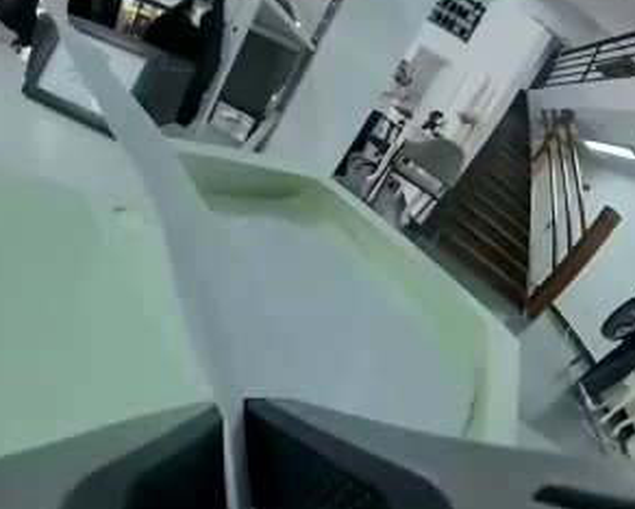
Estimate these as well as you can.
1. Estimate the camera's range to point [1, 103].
0.226m.
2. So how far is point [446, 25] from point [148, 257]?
7.383m.
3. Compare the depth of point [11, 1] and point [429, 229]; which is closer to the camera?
Point [11, 1].
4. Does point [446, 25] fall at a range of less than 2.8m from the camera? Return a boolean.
False
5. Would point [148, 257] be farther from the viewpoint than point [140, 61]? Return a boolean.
False
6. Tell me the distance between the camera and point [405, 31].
0.830m.
